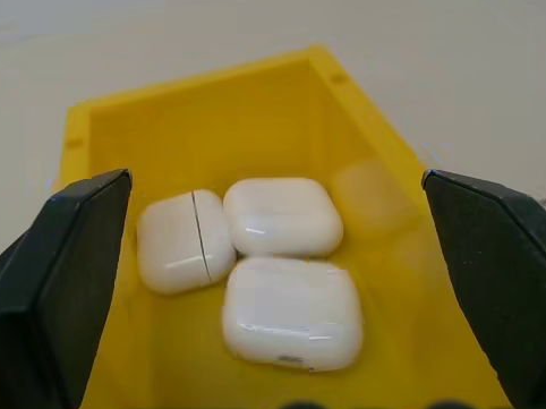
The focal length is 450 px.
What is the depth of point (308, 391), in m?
0.159
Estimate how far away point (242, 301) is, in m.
0.165
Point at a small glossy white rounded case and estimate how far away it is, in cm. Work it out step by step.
Location: (290, 313)
Edges: (224, 306), (361, 320)
Apparent size = √((361 - 224)² + (320 - 306)²) = 138 px
Physical size ≈ 5.1 cm
Depth = focal length × physical size / apparent size = 450 × 5.1 / 138 = 16.6 cm
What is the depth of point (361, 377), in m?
0.159
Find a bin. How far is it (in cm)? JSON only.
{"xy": [288, 114], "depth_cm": 20.6}
